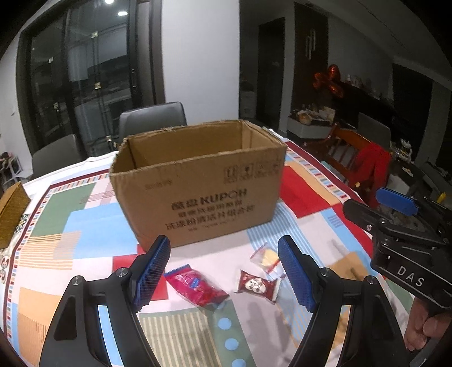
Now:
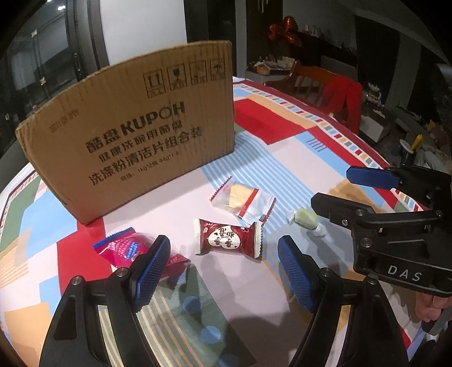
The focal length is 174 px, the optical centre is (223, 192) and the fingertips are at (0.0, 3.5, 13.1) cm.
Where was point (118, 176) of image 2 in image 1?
[187, 228]
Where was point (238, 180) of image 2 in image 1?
[271, 246]
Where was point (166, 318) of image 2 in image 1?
[204, 329]
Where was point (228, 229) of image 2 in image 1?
[259, 280]
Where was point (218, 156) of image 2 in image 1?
[259, 223]
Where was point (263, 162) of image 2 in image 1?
[291, 233]
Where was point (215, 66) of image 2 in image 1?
[273, 165]
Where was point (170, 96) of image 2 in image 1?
[238, 184]
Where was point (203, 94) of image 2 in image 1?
[261, 184]
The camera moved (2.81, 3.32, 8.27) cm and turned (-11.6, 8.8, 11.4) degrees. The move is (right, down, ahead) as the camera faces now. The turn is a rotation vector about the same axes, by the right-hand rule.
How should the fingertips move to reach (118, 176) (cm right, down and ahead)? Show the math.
Same point in image 1: (187, 228)
Lens distortion: too large to triangulate
Depth: about 16.1 cm
Right of the camera: about -11.3 cm
Down from the camera: about -1.7 cm
Offset = (right, down, depth) - fingertips = (-11.3, -1.7, 16.1) - (0.0, 3.5, 13.1) = (-11.3, -5.2, 3.0) cm
Between the fingers? no
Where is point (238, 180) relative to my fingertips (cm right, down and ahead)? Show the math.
Same point in image 1: (271, 246)
Lens distortion: too large to triangulate
Depth: about 21.3 cm
Right of the camera = (x - centre x) * depth / focal length = (238 - 223) * 21.3 / 174 = 1.8 cm
Down from the camera = (y - centre y) * depth / focal length = (180 - 192) * 21.3 / 174 = -1.5 cm
Offset = (right, down, depth) - fingertips = (1.8, -1.5, 21.3) - (0.0, 3.5, 13.1) = (1.8, -5.0, 8.2) cm
Between the fingers? no
